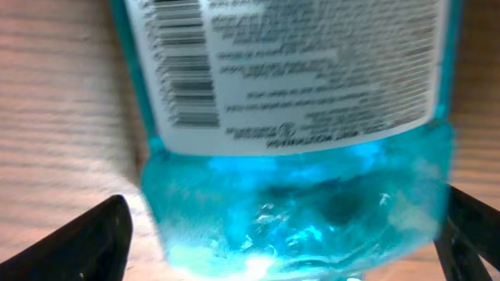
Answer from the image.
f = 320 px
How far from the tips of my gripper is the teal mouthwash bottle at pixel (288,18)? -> Looks like 6.2 cm.
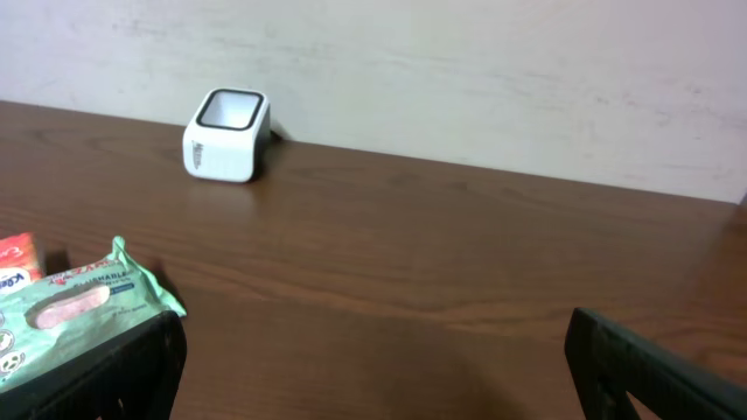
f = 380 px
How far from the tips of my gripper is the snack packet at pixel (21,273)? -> Looks like 30.8 cm.
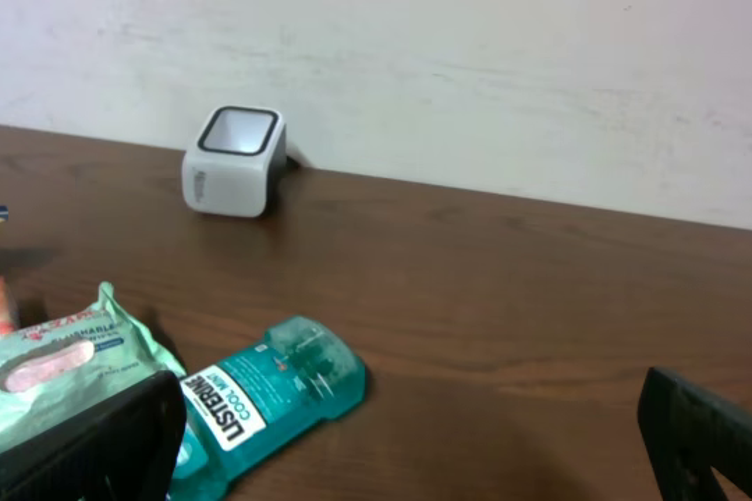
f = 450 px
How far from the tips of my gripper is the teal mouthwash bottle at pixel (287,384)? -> Looks like 18.7 cm.
